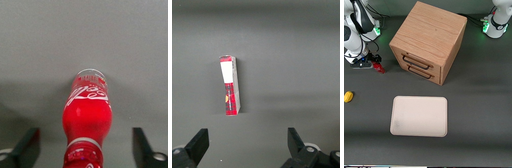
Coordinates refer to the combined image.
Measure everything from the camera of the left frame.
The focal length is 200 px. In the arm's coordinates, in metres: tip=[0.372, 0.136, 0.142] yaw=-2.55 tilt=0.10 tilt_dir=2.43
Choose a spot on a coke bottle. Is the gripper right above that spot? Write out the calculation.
Coke bottle: at (87, 120)
Going straight down, the gripper lands at: (83, 134)
Gap right in the image ≈ 0.003 m
Gap up in the image ≈ 0.002 m
Image right, in the arm's axes = (cos(yaw), sin(yaw)) = (cos(-2.55), sin(-2.55)) = (-0.830, -0.558)
Image up, in the arm's axes = (-sin(yaw), cos(yaw)) = (0.558, -0.830)
Move = gap right × image right + gap up × image up = 0.003 × (-0.830, -0.558) + 0.002 × (0.558, -0.830) = (-0.001, -0.003) m
New position = tip + move = (0.372, 0.136) + (-0.001, -0.003) = (0.371, 0.133) m
Distance to move = √((-0.001)² + (-0.003)²) = 0.003 m
Lined up (within 0.02 m)? 0.003 < 0.02, so yes
